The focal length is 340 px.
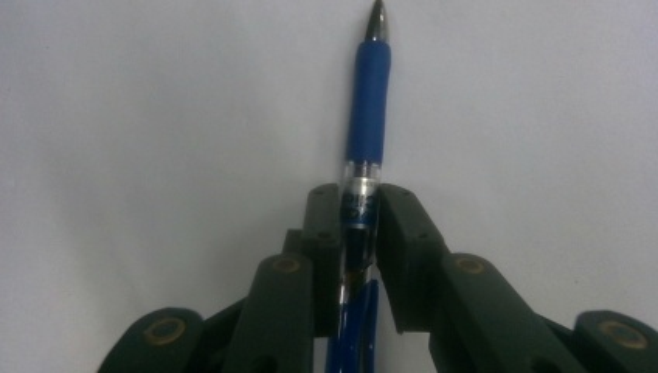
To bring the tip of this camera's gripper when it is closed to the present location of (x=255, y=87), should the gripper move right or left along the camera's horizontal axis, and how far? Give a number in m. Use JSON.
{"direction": "left", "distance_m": 0.034}

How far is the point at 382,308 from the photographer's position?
0.299 feet

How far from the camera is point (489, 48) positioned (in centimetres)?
11.4

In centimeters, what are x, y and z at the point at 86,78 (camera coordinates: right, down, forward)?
(-8.5, -3.8, 11.8)

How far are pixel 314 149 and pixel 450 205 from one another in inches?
1.91

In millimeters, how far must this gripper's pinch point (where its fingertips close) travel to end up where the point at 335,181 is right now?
10

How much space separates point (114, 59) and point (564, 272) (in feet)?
0.551

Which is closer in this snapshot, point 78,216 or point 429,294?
point 429,294

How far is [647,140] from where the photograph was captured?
0.361ft

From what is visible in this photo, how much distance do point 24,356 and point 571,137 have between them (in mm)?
194

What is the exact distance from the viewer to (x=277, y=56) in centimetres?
11.7

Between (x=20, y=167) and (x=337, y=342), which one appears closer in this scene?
(x=337, y=342)

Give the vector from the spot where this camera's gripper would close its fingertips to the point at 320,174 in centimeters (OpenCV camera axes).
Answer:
(-1.2, -1.0, 0.0)

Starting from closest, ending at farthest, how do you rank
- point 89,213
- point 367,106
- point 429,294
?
point 429,294 < point 367,106 < point 89,213

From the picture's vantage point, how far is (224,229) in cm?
11.2

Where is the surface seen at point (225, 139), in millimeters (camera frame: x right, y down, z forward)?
(-35, -16, 115)

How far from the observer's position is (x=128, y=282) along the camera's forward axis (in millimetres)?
112

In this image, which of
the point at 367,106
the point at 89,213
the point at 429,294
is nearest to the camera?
the point at 429,294

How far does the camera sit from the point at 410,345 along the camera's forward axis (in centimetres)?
10.3

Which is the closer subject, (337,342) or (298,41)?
(337,342)

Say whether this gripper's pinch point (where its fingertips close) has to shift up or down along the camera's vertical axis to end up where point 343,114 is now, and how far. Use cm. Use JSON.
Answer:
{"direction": "up", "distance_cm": 3.1}

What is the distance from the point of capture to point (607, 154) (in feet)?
0.361

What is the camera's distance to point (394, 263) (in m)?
0.074

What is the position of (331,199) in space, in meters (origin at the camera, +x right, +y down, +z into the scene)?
(0.001, 0.003, 0.085)

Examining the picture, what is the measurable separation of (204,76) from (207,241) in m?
0.057

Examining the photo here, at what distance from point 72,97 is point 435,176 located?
0.128 meters

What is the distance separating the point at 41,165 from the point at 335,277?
0.114 m
